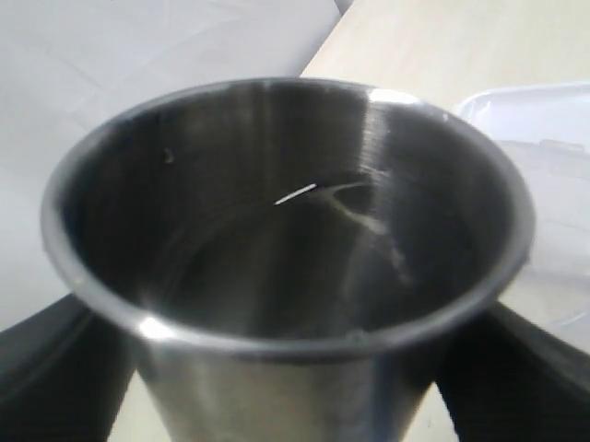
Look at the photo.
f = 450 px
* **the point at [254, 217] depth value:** 149mm
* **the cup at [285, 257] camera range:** 153mm
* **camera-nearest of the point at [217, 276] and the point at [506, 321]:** the point at [506, 321]
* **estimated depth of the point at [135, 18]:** 502mm
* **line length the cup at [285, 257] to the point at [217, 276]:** 23mm
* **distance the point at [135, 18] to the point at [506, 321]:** 517mm
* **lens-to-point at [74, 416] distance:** 84mm
